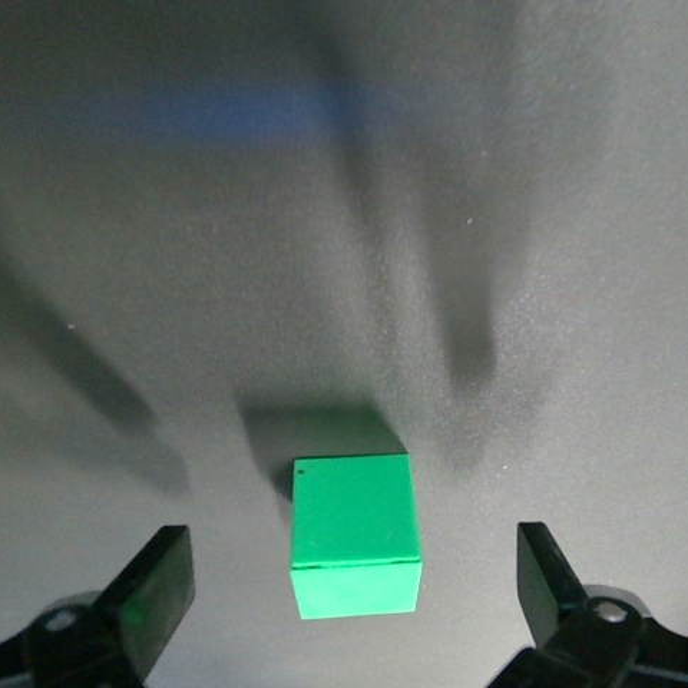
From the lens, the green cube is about 147 mm away.
